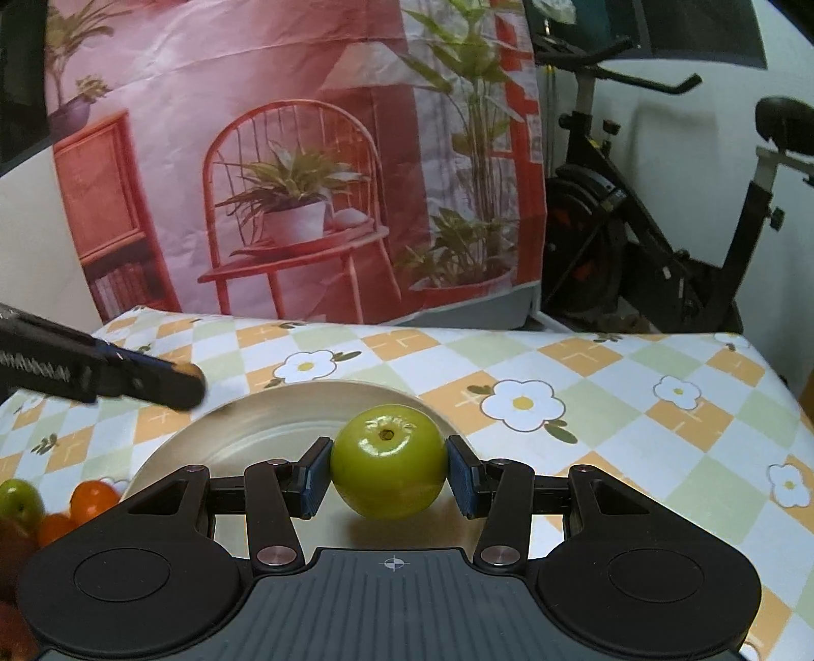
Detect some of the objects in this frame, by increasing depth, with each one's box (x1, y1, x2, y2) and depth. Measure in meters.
- orange fruit: [70, 480, 120, 525]; 0.163 m
- beige plate: [125, 380, 482, 559]; 0.240 m
- black exercise bike: [534, 36, 814, 334]; 0.950 m

